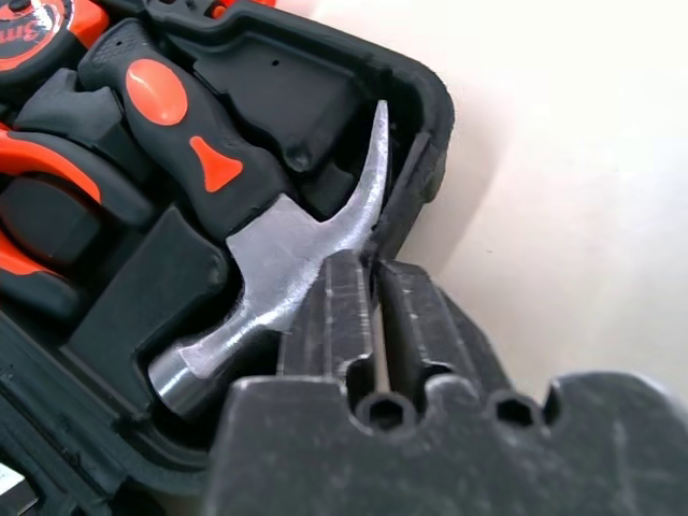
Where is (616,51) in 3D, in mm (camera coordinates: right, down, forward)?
(92, -67, 144)

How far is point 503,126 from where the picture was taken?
0.141 m

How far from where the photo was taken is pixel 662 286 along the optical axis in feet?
0.378

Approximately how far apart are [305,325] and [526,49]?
0.133m

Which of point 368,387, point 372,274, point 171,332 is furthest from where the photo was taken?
point 171,332

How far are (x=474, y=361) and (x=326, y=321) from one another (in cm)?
2.5

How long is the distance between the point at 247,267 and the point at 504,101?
0.330 ft

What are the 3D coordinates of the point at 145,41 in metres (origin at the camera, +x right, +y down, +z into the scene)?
(-0.075, -0.080, 0.163)

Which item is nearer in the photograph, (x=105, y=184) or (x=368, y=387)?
(x=368, y=387)

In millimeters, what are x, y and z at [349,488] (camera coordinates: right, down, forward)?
(1, 24, 43)

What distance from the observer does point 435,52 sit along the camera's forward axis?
0.513ft

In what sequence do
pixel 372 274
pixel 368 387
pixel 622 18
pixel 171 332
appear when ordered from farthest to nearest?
pixel 622 18
pixel 171 332
pixel 372 274
pixel 368 387

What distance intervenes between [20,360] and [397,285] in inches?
4.45

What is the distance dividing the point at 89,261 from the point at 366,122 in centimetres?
10.4

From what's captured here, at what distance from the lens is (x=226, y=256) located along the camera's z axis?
0.410 ft

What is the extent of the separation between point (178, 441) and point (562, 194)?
0.129 metres

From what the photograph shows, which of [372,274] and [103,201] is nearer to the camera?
[372,274]

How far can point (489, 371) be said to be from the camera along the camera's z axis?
6.6 cm

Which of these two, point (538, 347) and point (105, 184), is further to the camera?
point (105, 184)

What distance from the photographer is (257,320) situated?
11.0 cm

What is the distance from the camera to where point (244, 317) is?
11.1 cm

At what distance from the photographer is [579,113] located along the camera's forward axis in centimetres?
13.8

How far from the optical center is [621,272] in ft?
0.388
